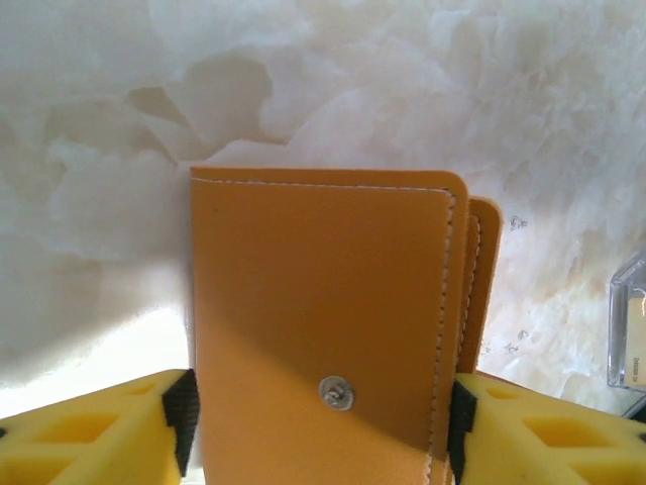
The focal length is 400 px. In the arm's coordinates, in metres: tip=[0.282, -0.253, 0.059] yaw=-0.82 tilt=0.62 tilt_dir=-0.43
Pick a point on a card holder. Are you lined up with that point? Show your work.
Card holder: pixel (323, 323)
Spot straight below the gripper: (314, 386)
Error right in the image ≈ 0.002 m
Error up in the image ≈ 0.016 m
Image right, in the arm's axes = (cos(yaw), sin(yaw)) = (cos(-0.82), sin(-0.82)) = (0.682, -0.731)
Image up, in the arm's axes = (-sin(yaw), cos(yaw)) = (0.731, 0.682)
Move = error right · image right + error up · image up = 0.002 · (0.682, -0.731) + 0.016 · (0.731, 0.682) = (0.013, 0.009) m
Target = tip + move = (0.282, -0.253) + (0.013, 0.009) = (0.295, -0.244) m
Distance to move = √(0.013² + 0.009²) = 0.016 m
Lined up (within 0.02 m)? 0.016 < 0.02, so yes
